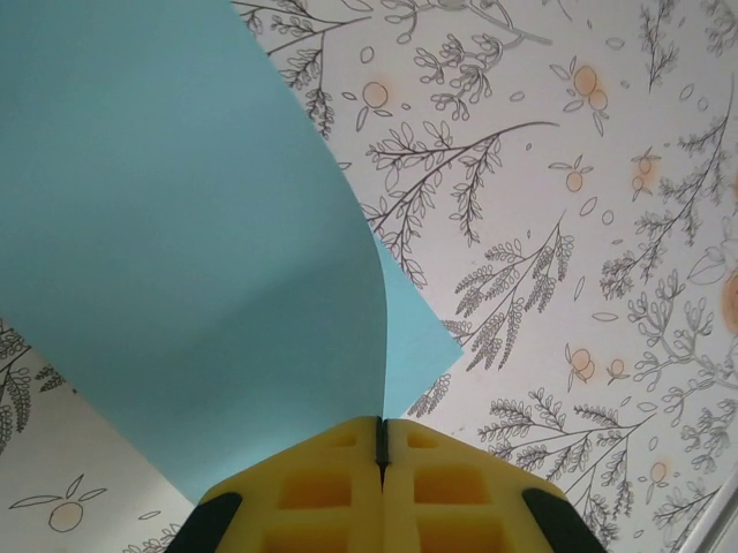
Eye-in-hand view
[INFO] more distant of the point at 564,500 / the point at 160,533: The point at 160,533
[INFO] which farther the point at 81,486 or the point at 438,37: The point at 438,37
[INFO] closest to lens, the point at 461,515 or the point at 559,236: The point at 461,515
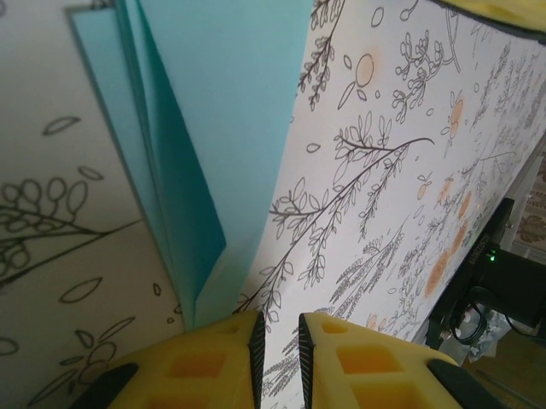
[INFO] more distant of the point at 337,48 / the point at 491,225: The point at 491,225
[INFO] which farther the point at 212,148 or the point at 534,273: The point at 534,273
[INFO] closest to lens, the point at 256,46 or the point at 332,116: The point at 256,46
